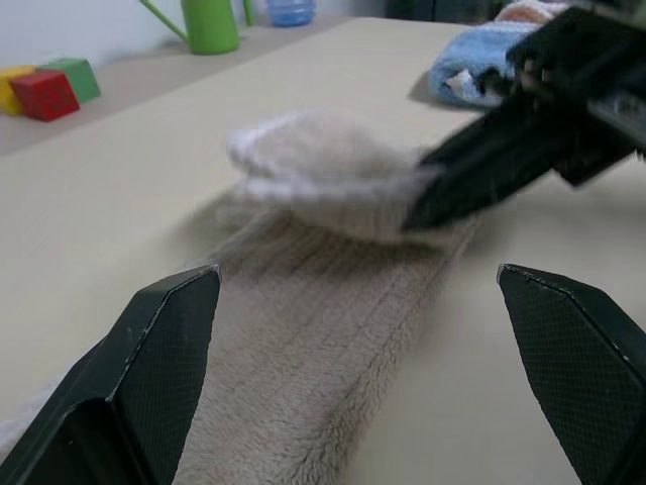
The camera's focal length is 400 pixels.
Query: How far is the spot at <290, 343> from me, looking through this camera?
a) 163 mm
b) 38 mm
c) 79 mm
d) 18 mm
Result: a)
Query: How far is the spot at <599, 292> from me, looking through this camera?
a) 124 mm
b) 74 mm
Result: b)
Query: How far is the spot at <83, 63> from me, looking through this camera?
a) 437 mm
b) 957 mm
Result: a)
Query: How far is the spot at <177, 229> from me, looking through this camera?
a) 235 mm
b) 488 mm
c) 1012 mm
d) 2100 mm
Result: a)
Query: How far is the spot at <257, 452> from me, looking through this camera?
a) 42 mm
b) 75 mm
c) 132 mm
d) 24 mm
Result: c)
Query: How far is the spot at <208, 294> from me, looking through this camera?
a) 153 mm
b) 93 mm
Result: b)
